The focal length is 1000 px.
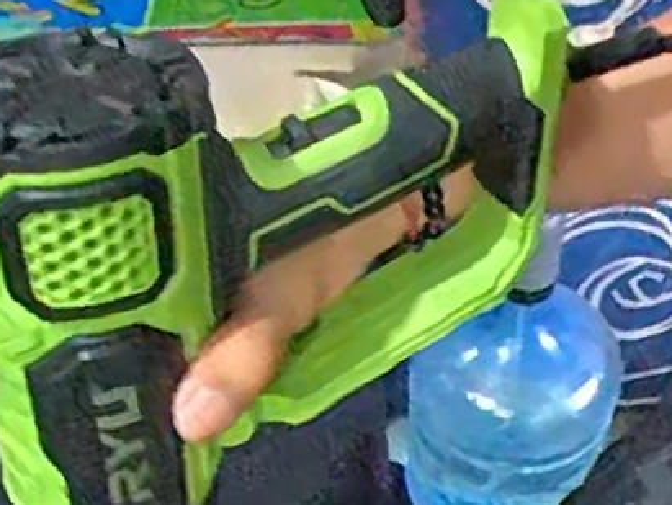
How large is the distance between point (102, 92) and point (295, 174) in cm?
6.4

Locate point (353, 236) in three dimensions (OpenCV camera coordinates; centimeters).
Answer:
(0.6, -0.5, 33.0)

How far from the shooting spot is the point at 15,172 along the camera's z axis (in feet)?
0.79

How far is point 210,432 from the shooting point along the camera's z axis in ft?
0.96

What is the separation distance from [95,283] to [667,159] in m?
0.23

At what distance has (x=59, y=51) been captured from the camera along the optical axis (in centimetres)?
28.3

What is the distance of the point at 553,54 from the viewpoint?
0.31 metres

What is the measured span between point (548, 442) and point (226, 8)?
2.873 ft

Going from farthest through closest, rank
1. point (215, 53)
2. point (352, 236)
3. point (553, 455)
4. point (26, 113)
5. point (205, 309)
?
point (215, 53), point (553, 455), point (352, 236), point (205, 309), point (26, 113)

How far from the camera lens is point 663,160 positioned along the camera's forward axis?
38.6 centimetres

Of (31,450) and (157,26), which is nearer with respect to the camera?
(31,450)

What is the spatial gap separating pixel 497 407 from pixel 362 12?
841 millimetres

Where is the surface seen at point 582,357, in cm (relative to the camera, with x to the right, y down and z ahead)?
(14.2, 6.0, 57.5)

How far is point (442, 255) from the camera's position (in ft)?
1.22

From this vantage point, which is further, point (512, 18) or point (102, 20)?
point (102, 20)

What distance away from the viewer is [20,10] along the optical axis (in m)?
1.31

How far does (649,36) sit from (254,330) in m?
0.17

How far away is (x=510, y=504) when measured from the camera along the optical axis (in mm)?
591

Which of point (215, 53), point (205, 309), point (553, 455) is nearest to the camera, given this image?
point (205, 309)

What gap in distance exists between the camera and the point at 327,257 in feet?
1.08

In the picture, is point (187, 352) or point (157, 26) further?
point (157, 26)

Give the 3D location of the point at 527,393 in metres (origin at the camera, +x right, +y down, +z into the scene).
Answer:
(0.112, 0.082, 0.590)

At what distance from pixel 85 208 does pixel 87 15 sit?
114.5 cm
